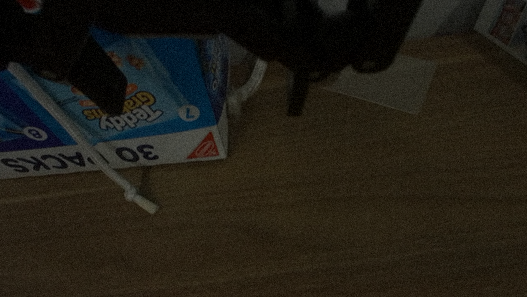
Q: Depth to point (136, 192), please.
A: Approx. 24.9 cm.
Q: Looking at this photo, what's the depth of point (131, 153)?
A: Approx. 24.8 cm.
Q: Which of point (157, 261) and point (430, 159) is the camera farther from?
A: Point (430, 159).
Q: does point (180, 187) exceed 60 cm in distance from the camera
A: No.
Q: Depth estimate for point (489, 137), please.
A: Approx. 25.8 cm.
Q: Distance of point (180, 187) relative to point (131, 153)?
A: Approx. 4.9 cm.
